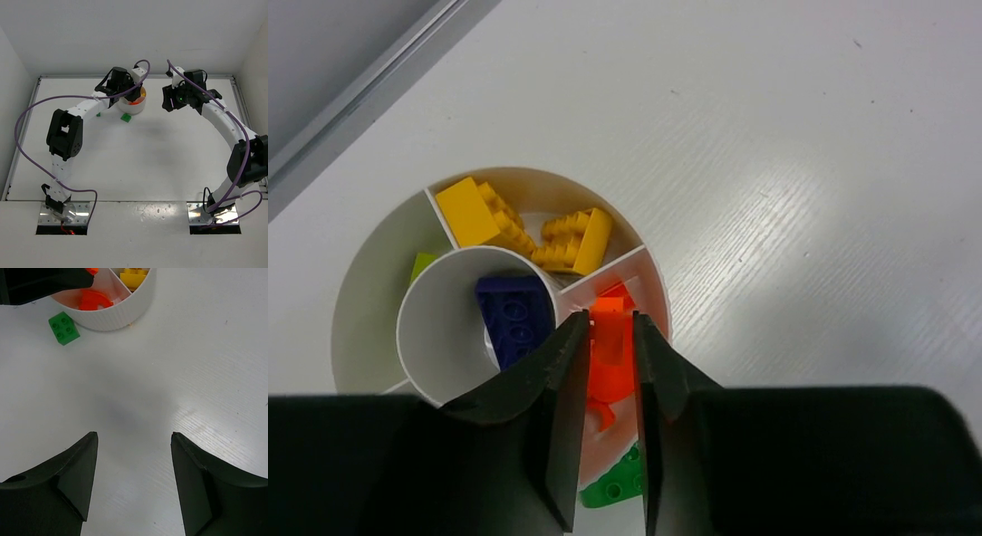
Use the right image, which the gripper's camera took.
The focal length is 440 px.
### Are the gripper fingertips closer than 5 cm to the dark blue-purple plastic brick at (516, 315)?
no

